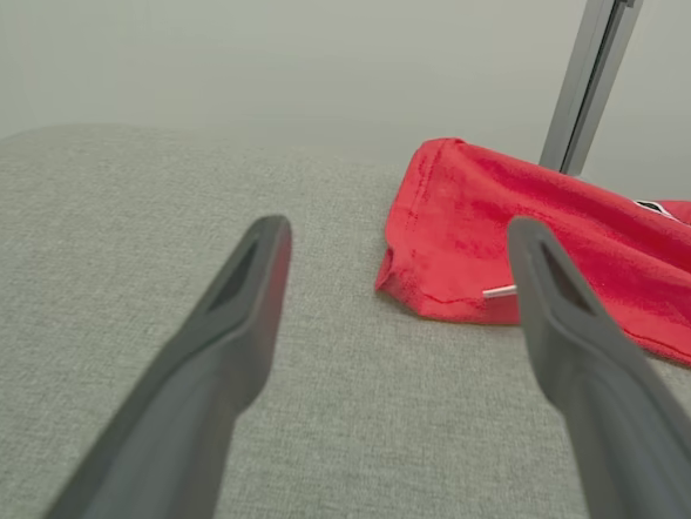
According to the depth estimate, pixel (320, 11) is 69.6cm from the camera.
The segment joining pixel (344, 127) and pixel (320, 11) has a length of 15.6cm.
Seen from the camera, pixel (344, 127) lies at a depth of 78.0cm.
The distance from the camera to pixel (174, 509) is 6.6cm.
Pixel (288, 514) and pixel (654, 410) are 17.2cm apart.
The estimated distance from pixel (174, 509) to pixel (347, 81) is 72.3cm.
